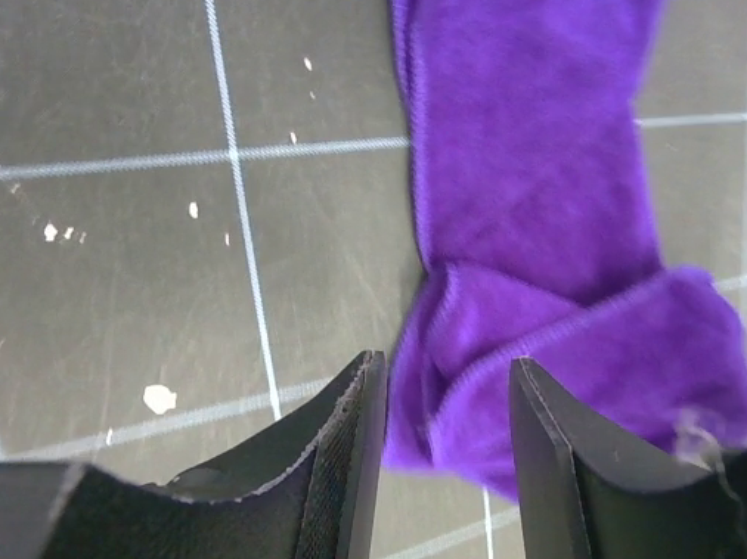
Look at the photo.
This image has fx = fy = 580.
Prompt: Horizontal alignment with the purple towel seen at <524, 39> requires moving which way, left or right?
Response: Easy: right.

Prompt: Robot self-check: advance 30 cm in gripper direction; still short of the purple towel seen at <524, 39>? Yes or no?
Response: no

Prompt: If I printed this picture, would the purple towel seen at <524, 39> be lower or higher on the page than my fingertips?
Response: In the picture, the purple towel seen at <524, 39> appears higher than the fingertips.

